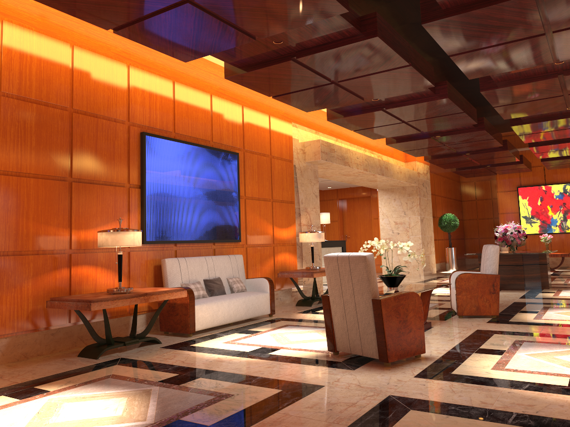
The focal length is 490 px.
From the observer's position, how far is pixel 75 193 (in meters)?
5.55

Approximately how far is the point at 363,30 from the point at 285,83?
5.26 feet

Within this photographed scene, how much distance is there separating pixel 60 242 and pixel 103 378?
1.84 meters

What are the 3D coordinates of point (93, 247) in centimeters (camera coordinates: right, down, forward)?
(-221, 62, 569)

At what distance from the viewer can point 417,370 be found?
403 cm

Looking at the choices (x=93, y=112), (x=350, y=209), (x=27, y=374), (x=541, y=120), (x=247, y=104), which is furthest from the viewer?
(x=350, y=209)

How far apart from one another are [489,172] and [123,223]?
13.9 m

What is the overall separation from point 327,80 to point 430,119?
3.16m

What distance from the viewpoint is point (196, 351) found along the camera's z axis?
5050 millimetres

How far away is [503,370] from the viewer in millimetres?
3920

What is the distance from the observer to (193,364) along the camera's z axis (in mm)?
4493

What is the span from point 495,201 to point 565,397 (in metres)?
18.4

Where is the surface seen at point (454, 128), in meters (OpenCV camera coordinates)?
(3.57, -1.37, 10.39)

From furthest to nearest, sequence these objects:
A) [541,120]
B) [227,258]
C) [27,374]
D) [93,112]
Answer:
[541,120] → [227,258] → [93,112] → [27,374]

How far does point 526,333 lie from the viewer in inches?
212

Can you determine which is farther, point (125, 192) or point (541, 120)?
point (541, 120)

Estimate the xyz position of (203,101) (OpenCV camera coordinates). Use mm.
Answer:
(-1243, -1409, 7519)

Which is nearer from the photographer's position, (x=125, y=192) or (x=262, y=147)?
(x=125, y=192)

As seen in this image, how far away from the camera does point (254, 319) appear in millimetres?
7097

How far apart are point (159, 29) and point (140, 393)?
344 cm

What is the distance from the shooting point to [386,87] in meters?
7.13

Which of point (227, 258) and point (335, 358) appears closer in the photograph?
point (335, 358)

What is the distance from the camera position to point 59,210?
5364 millimetres
